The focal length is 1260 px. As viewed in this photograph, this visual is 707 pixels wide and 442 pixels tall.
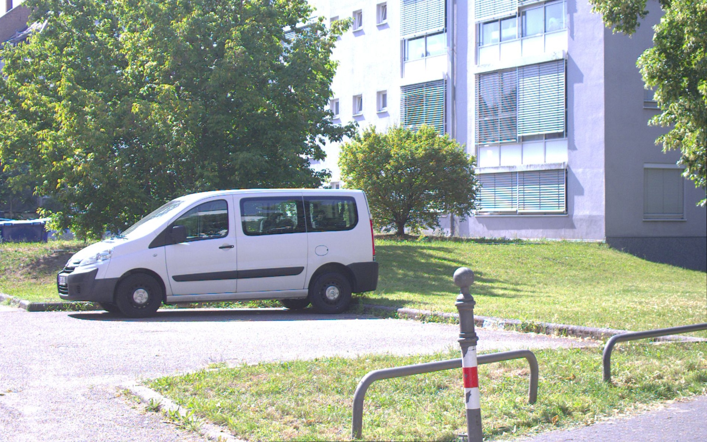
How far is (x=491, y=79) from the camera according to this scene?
39156 mm

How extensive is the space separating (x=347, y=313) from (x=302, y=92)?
8.36 meters

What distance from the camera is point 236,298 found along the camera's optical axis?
742 inches

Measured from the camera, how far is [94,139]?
26.1m

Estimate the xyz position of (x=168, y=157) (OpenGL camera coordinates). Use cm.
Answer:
(-387, 125, -2680)

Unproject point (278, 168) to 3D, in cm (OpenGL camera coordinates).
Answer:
(-156, 101, -2694)

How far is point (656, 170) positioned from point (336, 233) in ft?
57.1

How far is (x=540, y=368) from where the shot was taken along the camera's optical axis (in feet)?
34.1

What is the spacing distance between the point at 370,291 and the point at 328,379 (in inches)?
385

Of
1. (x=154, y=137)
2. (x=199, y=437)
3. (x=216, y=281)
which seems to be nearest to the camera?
(x=199, y=437)

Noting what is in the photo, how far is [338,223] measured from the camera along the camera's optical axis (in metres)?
19.9

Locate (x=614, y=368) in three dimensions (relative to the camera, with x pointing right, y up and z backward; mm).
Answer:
(2069, -1186, -9901)

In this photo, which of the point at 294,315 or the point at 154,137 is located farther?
the point at 154,137

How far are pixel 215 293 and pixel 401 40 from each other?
2627 centimetres

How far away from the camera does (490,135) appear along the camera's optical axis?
128ft

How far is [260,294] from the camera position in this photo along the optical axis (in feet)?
62.2

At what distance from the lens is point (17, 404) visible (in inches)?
367

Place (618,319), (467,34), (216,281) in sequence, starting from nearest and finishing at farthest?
(618,319)
(216,281)
(467,34)

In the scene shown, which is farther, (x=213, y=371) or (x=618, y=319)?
(x=618, y=319)

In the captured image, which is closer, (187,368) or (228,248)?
(187,368)

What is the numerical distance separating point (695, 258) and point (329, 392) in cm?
2748

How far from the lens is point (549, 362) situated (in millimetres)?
10689

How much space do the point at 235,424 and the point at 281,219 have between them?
1294 cm
